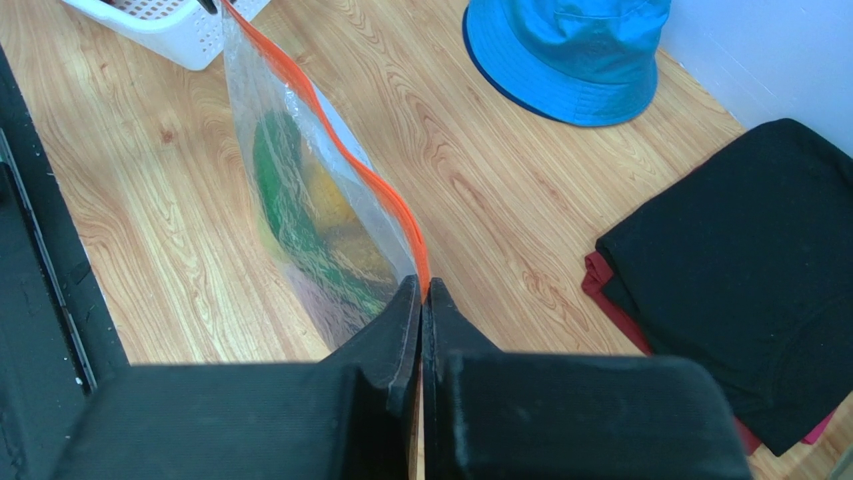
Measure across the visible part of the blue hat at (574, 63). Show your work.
Actual size ≈ 20.1 cm
Endpoints: (474, 63), (655, 63)
Apparent size = 655 - 474 = 181 px
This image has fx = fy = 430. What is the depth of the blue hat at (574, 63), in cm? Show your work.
Depth = focal length * actual size / apparent size = 430 * 20.1 / 181 = 47.8 cm
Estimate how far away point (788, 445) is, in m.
0.367
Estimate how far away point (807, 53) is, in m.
0.431
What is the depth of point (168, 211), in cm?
43.5
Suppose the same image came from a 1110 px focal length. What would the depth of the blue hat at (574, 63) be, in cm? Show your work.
Depth = focal length * actual size / apparent size = 1110 * 20.1 / 181 = 123.3 cm
